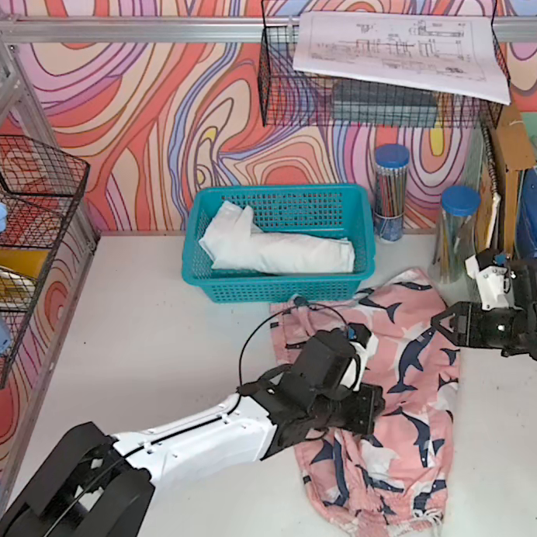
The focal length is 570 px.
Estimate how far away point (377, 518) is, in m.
0.823
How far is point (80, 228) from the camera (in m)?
1.212
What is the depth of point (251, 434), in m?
0.583
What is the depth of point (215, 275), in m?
1.135
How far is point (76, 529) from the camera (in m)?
0.440
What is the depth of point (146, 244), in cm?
124.2
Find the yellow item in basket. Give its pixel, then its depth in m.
(9, 277), 0.718 m
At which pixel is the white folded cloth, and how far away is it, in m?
(232, 240), 1.117 m
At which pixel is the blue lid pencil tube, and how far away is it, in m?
(392, 174), 1.093 m
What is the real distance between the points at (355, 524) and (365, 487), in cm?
6.6
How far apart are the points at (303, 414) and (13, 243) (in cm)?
52.9
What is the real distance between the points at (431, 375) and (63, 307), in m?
0.746
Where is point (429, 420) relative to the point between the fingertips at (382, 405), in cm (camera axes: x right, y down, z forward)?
7.7, 3.2, 4.1
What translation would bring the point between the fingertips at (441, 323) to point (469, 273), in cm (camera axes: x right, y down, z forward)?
3.1, -7.9, -5.9
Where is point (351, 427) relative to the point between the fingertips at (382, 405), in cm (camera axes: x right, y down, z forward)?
-5.0, 1.1, -9.2
